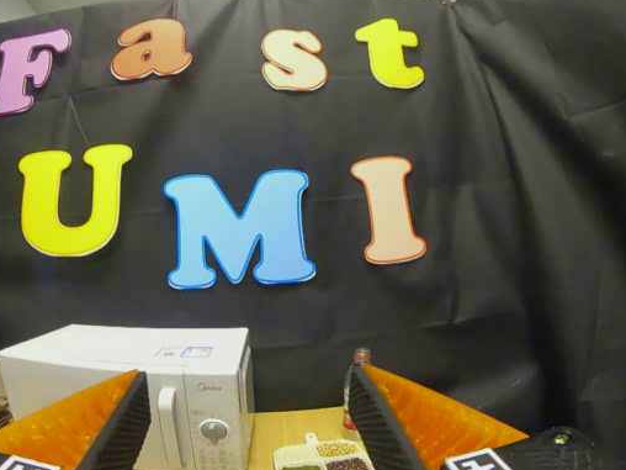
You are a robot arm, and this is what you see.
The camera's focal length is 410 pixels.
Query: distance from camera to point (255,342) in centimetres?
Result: The estimated depth of point (255,342) from the camera is 88.4 cm.
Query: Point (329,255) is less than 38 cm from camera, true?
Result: No.
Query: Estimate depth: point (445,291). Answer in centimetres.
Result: The depth of point (445,291) is 94.3 cm.
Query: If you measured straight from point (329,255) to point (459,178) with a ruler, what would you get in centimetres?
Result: Point (329,255) and point (459,178) are 41.3 cm apart.
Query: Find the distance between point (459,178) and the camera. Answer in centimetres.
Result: The camera depth at point (459,178) is 98.4 cm.
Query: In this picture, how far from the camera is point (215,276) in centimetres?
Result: The camera depth at point (215,276) is 89.1 cm.
